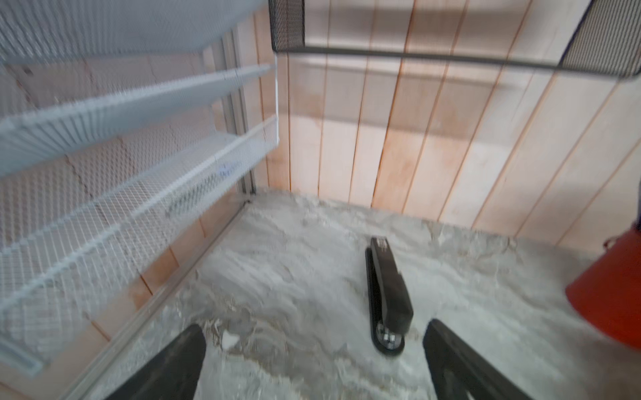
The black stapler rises 5.9cm from the countertop.
